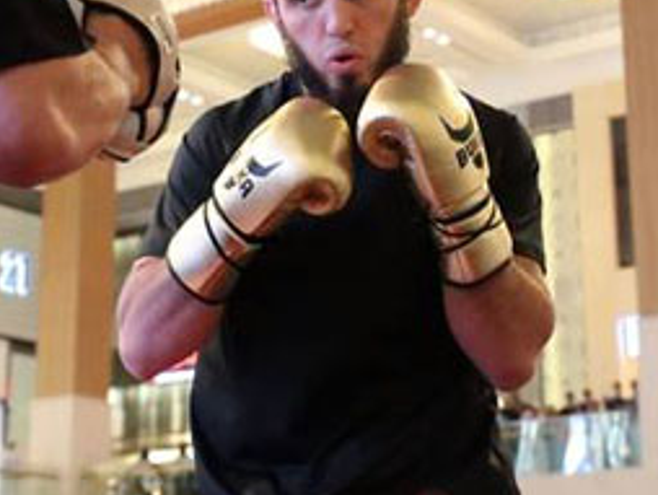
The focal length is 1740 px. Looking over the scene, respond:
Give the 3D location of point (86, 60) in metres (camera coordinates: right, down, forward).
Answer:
(-0.21, -0.16, 1.52)

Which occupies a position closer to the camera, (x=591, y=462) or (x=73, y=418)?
(x=591, y=462)

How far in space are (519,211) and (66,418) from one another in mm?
18261

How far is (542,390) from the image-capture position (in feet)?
84.4

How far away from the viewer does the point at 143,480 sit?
1988 centimetres

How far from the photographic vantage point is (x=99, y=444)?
20.9 metres

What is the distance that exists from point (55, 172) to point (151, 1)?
35 cm

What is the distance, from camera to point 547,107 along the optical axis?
25333 mm

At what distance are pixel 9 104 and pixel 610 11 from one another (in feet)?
76.0

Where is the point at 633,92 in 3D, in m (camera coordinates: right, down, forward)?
(2.96, -1.53, 17.34)

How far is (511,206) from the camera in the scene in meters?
2.77

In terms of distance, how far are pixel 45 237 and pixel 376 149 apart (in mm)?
19636

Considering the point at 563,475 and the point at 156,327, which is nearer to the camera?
the point at 156,327

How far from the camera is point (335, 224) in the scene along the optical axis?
261 cm

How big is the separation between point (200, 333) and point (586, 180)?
74.7 ft

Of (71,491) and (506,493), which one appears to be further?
(71,491)

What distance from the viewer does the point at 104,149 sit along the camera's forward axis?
1.73 m

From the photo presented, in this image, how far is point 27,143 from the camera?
1446 millimetres

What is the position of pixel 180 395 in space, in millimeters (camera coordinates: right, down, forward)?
(-2547, 2524, 29930)

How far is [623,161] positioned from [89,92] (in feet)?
77.6

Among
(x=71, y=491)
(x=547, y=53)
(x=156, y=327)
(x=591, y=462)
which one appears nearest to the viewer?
(x=156, y=327)

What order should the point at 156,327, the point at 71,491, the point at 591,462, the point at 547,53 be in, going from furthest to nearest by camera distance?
the point at 547,53 > the point at 71,491 > the point at 591,462 > the point at 156,327

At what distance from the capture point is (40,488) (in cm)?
2038
